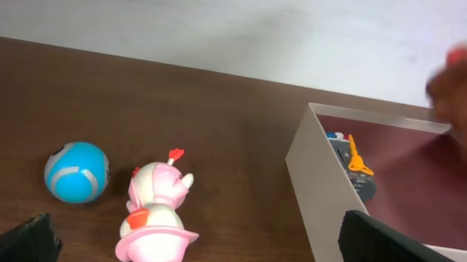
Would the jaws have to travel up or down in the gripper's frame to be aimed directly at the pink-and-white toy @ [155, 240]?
Shift down.
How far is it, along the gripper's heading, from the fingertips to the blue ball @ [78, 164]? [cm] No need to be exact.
Roughly 15 cm ahead of the tips.
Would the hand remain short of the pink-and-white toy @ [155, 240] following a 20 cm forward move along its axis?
no
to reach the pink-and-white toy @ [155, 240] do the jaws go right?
no
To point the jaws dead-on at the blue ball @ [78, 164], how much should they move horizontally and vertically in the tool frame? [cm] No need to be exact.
The gripper should go 11 cm left and 8 cm down.
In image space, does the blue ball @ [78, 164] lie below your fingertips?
No.
